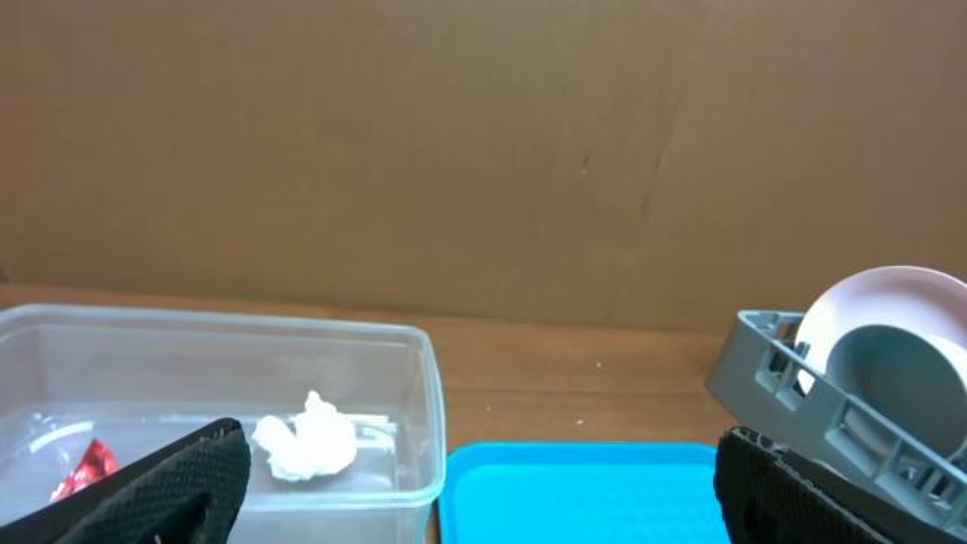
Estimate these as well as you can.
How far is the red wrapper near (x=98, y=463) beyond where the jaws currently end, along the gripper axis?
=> 16.9cm.
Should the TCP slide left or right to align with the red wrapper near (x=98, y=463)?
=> I'm going with left.
